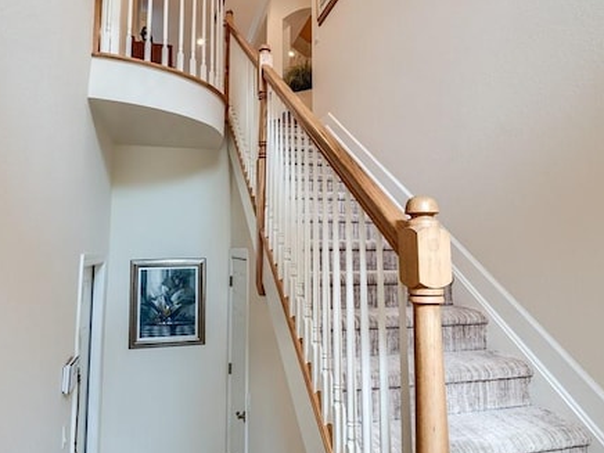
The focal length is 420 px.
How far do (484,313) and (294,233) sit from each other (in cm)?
109

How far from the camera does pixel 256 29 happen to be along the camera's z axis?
697 cm

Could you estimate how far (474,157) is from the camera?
2.29 m

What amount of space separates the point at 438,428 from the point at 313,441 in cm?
89

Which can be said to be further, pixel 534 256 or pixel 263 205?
pixel 263 205

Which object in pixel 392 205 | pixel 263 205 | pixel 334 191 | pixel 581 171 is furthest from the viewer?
pixel 263 205

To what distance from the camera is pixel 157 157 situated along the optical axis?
3794mm

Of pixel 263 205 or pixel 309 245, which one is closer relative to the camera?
pixel 309 245

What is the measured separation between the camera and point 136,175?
3.73m

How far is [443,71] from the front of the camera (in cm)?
252

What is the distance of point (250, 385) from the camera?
10.1 ft

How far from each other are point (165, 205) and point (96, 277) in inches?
35.1

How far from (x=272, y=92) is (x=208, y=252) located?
2.05 metres

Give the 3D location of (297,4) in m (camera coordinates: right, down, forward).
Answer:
(-0.08, -3.28, 6.00)

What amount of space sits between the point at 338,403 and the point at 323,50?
3865 millimetres

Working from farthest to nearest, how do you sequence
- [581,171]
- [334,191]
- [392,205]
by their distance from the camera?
[581,171]
[334,191]
[392,205]

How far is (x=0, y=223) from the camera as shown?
1210 mm

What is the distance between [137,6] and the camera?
17.5 feet

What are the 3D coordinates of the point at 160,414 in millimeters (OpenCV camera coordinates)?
(-1260, 1645, 3770)

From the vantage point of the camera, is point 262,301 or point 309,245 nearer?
point 309,245

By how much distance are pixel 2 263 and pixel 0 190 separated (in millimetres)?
228

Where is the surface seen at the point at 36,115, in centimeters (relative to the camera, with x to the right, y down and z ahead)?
(-98, -41, 147)

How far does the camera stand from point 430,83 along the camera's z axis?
2656 millimetres
